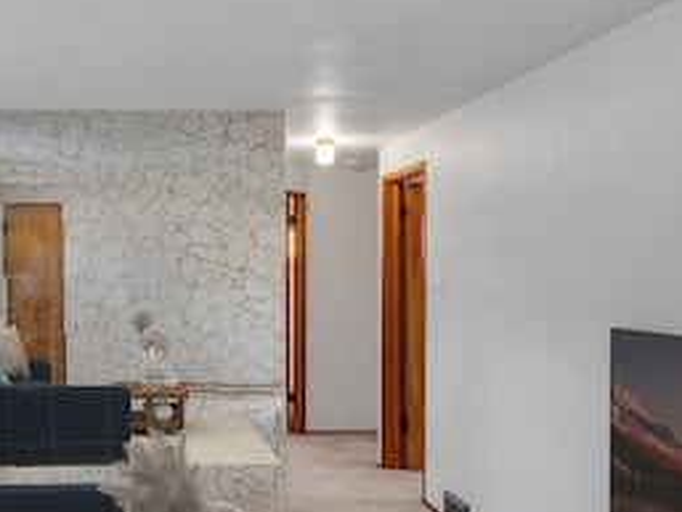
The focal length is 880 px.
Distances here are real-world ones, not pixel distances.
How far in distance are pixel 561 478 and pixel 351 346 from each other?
4.33 meters

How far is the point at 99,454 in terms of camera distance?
16.7 ft

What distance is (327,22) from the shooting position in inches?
139

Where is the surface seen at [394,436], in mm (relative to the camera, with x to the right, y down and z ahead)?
(381, 1419, 7090)

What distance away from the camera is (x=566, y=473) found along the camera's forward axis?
165 inches

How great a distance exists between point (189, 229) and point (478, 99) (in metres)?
1.85

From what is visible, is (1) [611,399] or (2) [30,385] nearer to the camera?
(1) [611,399]

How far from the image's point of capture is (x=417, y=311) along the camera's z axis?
6.98m

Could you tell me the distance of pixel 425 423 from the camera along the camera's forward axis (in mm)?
6162

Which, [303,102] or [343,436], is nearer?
[303,102]

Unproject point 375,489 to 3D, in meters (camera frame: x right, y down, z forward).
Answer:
(0.22, 1.67, 6.41)

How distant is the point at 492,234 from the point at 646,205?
147 cm

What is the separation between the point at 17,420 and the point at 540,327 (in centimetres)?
291

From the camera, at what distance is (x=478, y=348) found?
17.3 ft

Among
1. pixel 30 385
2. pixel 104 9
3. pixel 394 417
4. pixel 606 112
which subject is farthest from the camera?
pixel 394 417

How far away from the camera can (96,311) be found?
5331mm

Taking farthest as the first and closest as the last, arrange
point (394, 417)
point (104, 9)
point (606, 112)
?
point (394, 417)
point (606, 112)
point (104, 9)

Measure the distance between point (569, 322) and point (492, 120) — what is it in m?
1.35

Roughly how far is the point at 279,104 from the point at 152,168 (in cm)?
88

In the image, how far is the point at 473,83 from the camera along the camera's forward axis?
4870 millimetres

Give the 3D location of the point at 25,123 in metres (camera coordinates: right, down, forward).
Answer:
(-1.94, -0.82, 5.16)

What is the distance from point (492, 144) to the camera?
507 cm

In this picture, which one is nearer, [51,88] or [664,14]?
[664,14]
